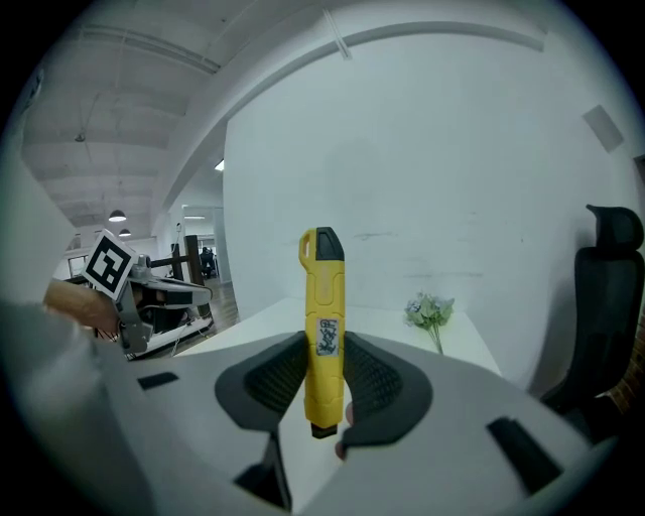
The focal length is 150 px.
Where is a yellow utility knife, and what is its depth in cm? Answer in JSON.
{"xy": [320, 253], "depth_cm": 11.4}
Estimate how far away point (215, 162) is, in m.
3.17
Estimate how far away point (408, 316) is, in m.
0.43
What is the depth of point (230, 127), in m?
0.89
